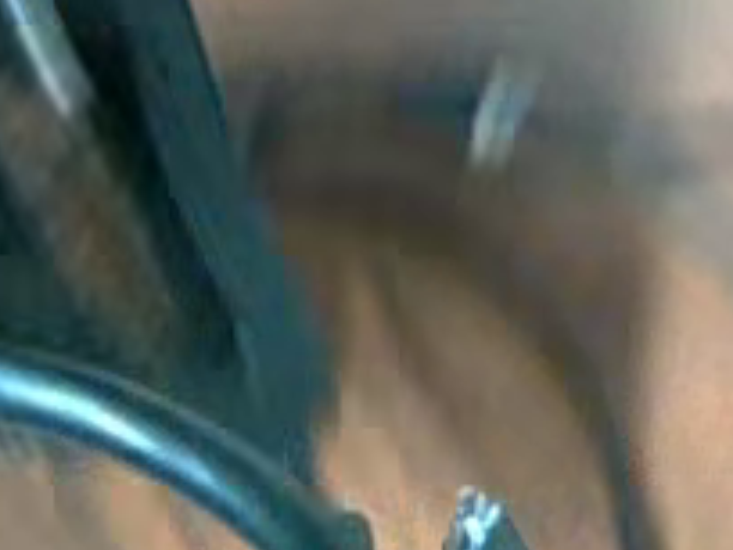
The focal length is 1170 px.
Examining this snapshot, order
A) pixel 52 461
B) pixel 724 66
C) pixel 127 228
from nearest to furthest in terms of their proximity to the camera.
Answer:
1. pixel 127 228
2. pixel 52 461
3. pixel 724 66

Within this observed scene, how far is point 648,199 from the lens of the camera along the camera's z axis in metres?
0.291

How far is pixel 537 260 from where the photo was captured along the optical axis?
28.4 cm

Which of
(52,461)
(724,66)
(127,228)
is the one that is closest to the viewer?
(127,228)

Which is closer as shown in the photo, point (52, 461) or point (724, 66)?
point (52, 461)

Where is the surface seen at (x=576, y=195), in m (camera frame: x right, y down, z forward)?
(0.053, -0.020, 0.293)

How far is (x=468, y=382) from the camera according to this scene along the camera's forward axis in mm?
266

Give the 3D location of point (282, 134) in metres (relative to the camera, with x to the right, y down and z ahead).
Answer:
(-0.022, -0.038, 0.313)

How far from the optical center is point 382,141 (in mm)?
308

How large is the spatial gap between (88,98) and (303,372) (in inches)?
1.78

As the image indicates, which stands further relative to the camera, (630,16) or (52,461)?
(630,16)

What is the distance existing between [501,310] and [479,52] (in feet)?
0.279

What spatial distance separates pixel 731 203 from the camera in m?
0.288

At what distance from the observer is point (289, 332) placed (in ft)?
0.482

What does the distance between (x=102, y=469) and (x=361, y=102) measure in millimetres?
119

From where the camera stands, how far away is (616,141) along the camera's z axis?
30.2 centimetres

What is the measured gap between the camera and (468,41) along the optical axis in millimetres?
327

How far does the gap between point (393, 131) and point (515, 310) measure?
0.212ft

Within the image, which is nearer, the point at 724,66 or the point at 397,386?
the point at 397,386

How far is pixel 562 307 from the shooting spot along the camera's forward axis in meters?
0.275

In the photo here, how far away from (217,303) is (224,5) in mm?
223

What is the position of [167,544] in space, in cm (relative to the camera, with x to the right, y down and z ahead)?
(-4.2, 5.7, 25.1)

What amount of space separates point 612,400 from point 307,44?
0.450 ft
